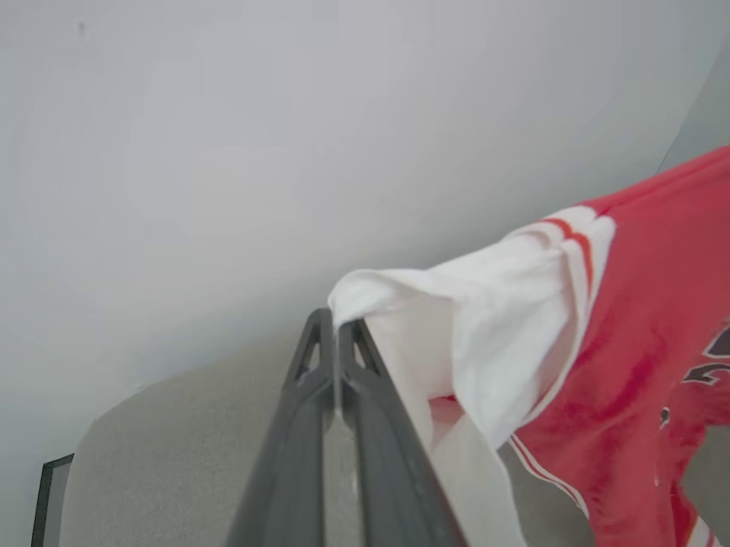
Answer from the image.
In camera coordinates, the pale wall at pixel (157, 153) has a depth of 368 millimeters.
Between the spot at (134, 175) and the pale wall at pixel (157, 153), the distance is 35 millimeters.
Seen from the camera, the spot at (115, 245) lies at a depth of 418 millimeters.
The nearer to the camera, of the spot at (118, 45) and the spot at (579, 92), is the spot at (118, 45).
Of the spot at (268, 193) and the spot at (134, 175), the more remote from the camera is the spot at (268, 193).
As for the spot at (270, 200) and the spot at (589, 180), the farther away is the spot at (589, 180).
